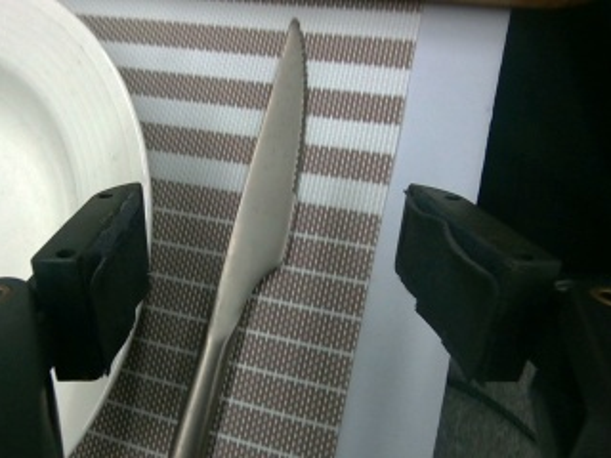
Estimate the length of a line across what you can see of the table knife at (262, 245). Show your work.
Physical span ~ 2.0 cm
Edges: (231, 237), (284, 252)
Span in pixels = sqrt((284 - 231)**2 + (252 - 237)**2) = 55 px
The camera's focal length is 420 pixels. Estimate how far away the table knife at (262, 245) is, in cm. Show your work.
Distance from the camera = focal length * physical span / span in pixels = 420 * 2.0 / 55 = 15.3 cm
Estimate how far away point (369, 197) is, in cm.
15.1
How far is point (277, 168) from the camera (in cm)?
15.7
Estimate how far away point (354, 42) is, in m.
0.157
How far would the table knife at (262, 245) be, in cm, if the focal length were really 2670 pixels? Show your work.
Distance from the camera = focal length * physical span / span in pixels = 2670 * 2.0 / 55 = 97.1 cm
